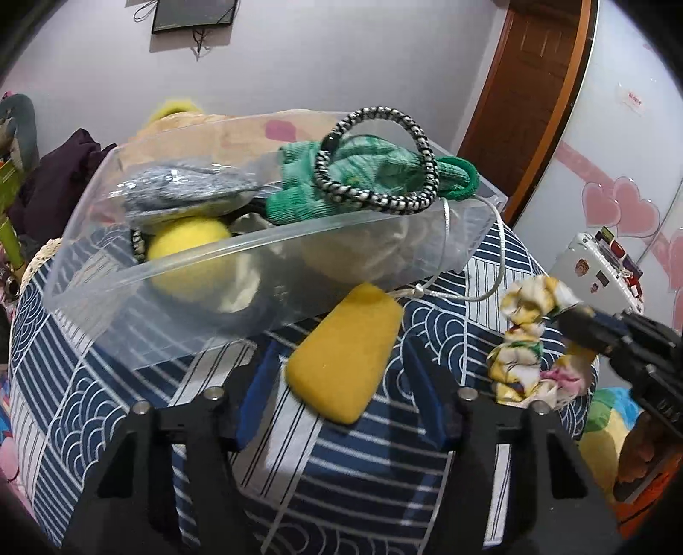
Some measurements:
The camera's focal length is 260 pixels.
Query: In terms of distance to the camera, which is greater: pixel (228, 126) or the grey cloth near (184, 192)? Answer in JSON.
Result: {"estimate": "pixel (228, 126)"}
Query: What's the z-distance of pixel (291, 216) from the camera in millimeters? A rough figure will do. Answer in JSON.
Result: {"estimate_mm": 108}
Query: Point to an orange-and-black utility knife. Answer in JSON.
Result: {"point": null}
Query: Which is the closer of the two, pixel (424, 386) or pixel (383, 248)? Answer in JSON.
Result: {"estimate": "pixel (424, 386)"}
